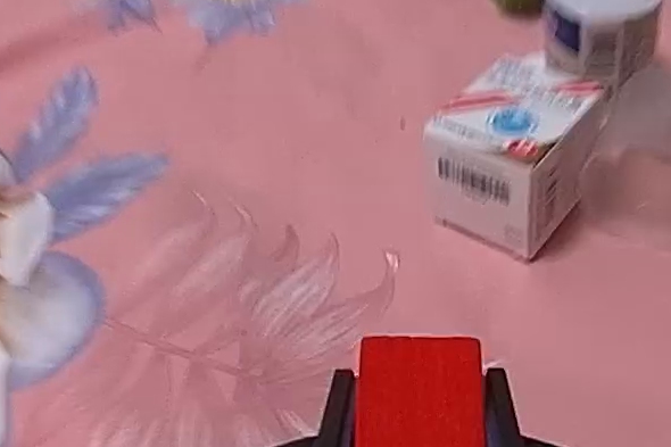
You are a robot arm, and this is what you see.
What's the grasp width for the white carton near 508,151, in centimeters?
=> 5.6
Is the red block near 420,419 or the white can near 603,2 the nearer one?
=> red block
